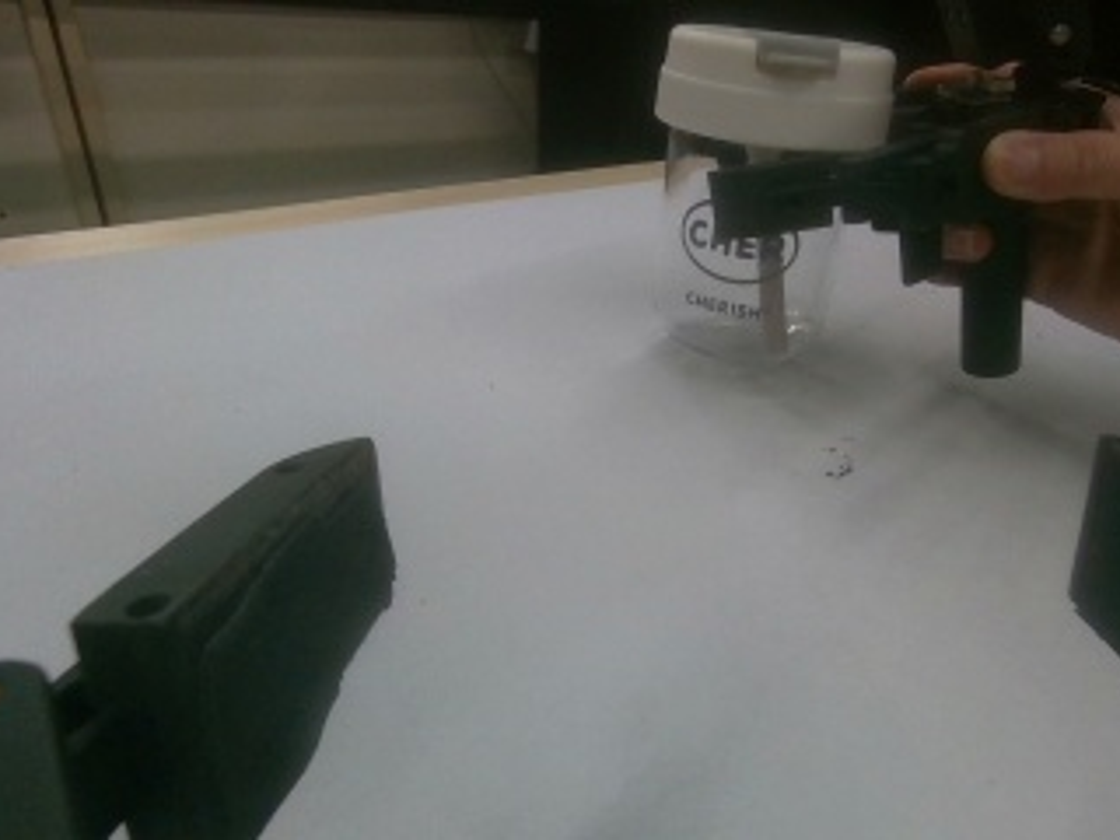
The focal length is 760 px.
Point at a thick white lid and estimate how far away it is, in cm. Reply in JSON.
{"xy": [761, 89], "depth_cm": 24.2}
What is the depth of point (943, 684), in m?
0.183
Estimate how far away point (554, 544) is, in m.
0.210
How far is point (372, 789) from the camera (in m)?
0.143
